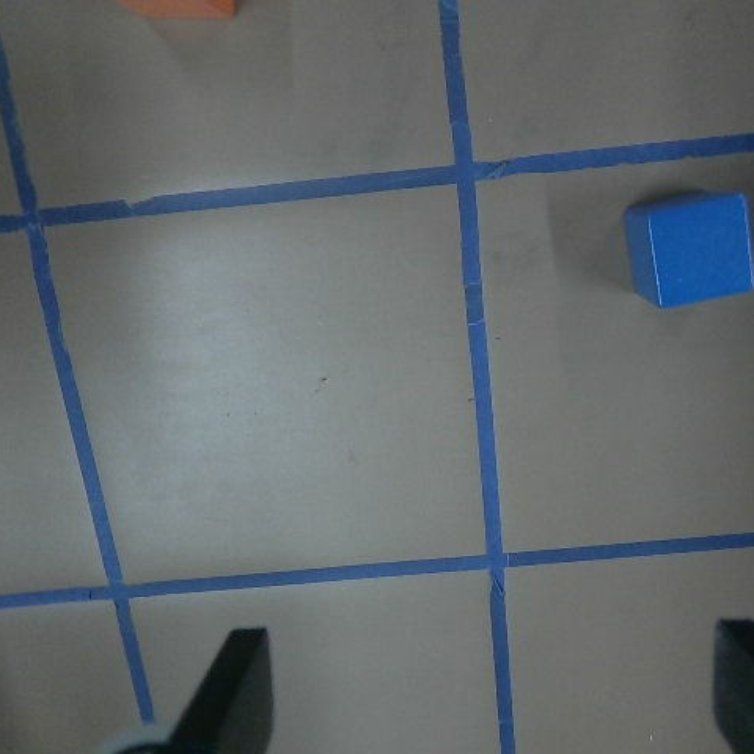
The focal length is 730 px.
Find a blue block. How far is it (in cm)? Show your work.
Location: (690, 242)
Edges: (631, 258), (749, 240)
Size in the image = √((749 - 631)² + (258 - 240)²) = 119 px
Real size ≈ 6.0 cm
Distance = focal length · real size / size in the image = 730 · 6.0 / 119 = 36.8 cm
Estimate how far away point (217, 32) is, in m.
0.389
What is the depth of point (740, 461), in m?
0.448
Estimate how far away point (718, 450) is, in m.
0.446
